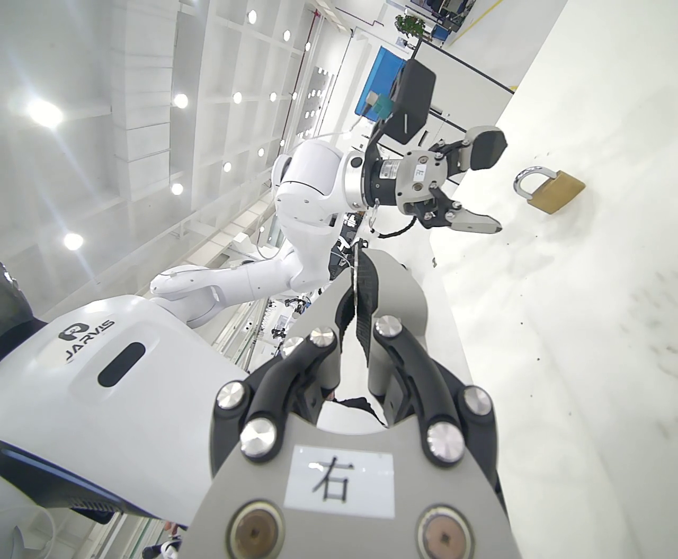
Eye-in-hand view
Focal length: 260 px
How far back from the lens is the point at (333, 54) in feet? No need to be exact. Answer: About 17 ft
What distance separates the point at (302, 117) from the camera in feet? No need to be exact. Answer: About 19 ft
What is the distance between the camera and the point at (136, 188) in feet? No need to be exact. Answer: About 11 ft
Find the distance between the point at (314, 82) and the camera. (Unit: feet) No need to be exact. Answer: About 18 ft
am i right that the point at (621, 379) is further from camera than the point at (549, 456) Answer: No
Is it more than 0.38 ft from the camera to the point at (569, 237)? Answer: Yes
